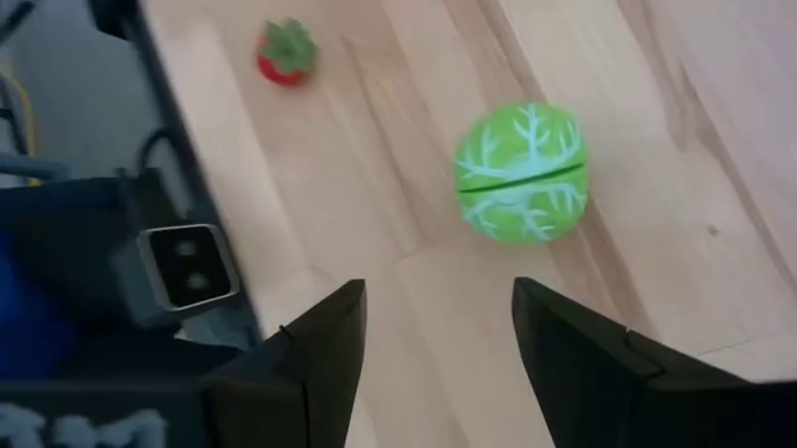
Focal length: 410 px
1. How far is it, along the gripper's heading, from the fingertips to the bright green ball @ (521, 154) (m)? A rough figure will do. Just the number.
0.04
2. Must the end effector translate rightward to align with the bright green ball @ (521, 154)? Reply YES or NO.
YES.
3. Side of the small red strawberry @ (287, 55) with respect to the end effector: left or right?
left
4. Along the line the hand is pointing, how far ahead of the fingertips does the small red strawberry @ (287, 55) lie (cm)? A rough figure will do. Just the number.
12
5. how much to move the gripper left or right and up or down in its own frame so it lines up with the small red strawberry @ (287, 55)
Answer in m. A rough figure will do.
left by 0.07; up by 0.06
